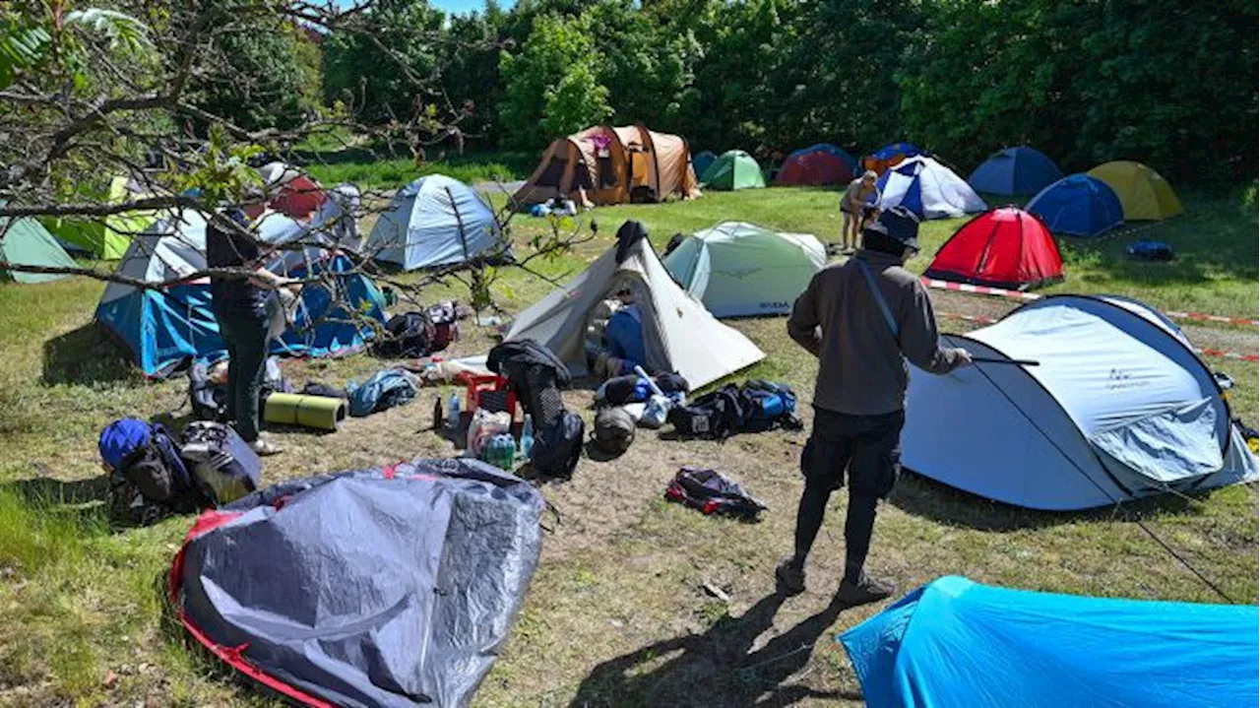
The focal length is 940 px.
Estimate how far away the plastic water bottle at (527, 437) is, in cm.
694.5
